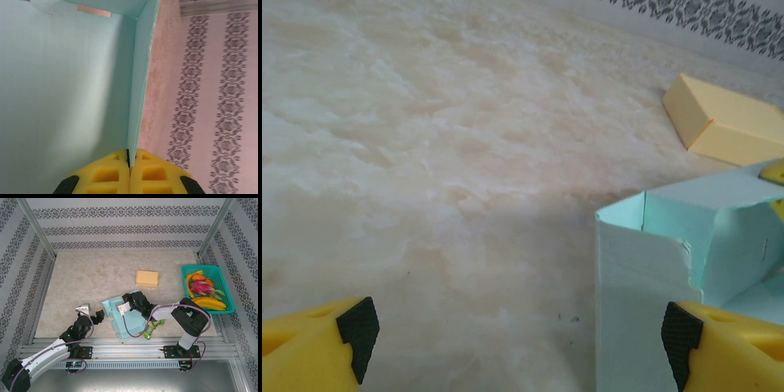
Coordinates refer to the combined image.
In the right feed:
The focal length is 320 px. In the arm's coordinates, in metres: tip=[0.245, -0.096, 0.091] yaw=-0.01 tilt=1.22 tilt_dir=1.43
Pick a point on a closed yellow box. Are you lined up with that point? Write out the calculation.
Closed yellow box: at (727, 122)
Spot straight below the gripper: (464, 382)
Gap right in the image ≈ 0.249 m
Gap up in the image ≈ 0.259 m
Image right, in the arm's axes = (cos(yaw), sin(yaw)) = (cos(-0.01), sin(-0.01)) = (1.000, -0.010)
Image up, in the arm's axes = (-sin(yaw), cos(yaw)) = (0.010, 1.000)
Move = gap right * image right + gap up * image up = 0.249 * (1.000, -0.010) + 0.259 * (0.010, 1.000) = (0.252, 0.257) m
Target = tip + move = (0.245, -0.096) + (0.252, 0.257) = (0.497, 0.161) m
Distance to move = sqrt(0.252^2 + 0.257^2) = 0.360 m
Lined up (within 0.02 m)? 0.360 >= 0.02, so no
